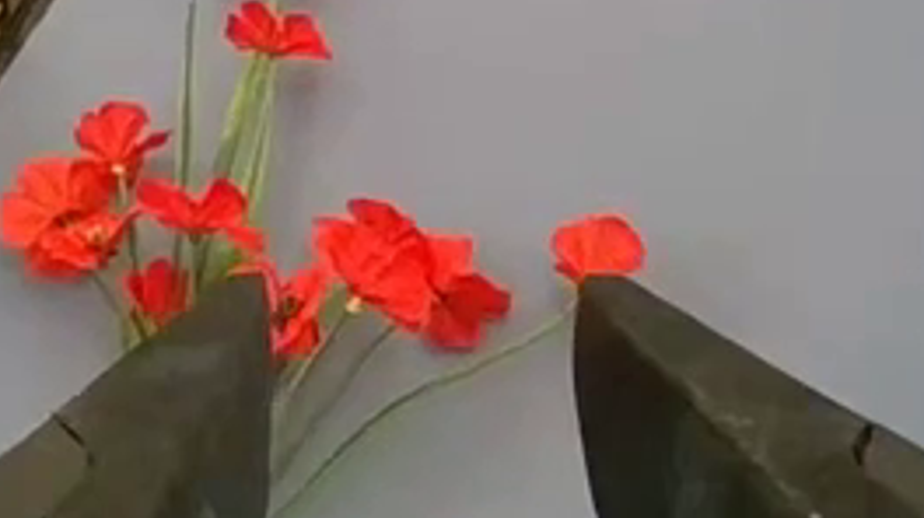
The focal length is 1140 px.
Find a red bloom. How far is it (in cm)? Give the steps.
Position in the image: (596, 239)
Edge pixels: (556, 252), (642, 240)
Size in pixels = √((642 - 556)² + (252 - 240)²) = 87 px
True size ≈ 2.3 cm
Depth = focal length × true size / size in pixels = 1140 × 2.3 / 87 = 30.1 cm
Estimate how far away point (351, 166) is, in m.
0.36
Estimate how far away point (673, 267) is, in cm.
32.6
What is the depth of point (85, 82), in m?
0.40
